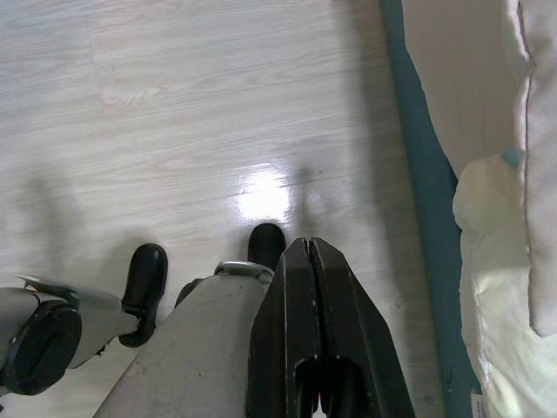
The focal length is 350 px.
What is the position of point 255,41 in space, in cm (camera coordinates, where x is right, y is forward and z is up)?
(-4.6, 66.5, 30.7)

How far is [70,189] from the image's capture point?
0.69 meters

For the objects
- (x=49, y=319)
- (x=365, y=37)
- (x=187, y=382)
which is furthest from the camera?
(x=365, y=37)

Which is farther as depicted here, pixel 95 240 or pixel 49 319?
pixel 95 240

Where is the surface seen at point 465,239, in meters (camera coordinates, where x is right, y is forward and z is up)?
(0.140, 0.265, -0.027)

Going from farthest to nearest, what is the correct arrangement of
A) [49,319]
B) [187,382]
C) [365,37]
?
[365,37] > [49,319] > [187,382]

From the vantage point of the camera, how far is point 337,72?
664 millimetres

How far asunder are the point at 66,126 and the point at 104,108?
83 millimetres

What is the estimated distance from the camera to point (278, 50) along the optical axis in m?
0.67

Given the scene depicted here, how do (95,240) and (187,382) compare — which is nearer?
(187,382)

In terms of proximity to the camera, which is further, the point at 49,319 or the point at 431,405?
the point at 431,405

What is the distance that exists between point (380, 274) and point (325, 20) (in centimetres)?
49.1

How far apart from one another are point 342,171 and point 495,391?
454 mm

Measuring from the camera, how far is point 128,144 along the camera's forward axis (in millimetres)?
682

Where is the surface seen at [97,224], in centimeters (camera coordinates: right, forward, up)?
(-35.6, 69.0, -3.9)

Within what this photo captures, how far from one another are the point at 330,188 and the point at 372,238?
125mm

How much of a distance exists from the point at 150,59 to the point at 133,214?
0.30m

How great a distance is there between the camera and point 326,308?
0.240ft

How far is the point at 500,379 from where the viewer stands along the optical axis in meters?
0.26

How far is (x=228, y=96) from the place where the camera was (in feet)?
2.20

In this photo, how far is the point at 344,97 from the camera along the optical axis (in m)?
0.67

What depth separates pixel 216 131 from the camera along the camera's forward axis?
0.68 m

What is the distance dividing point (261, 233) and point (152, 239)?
216 millimetres
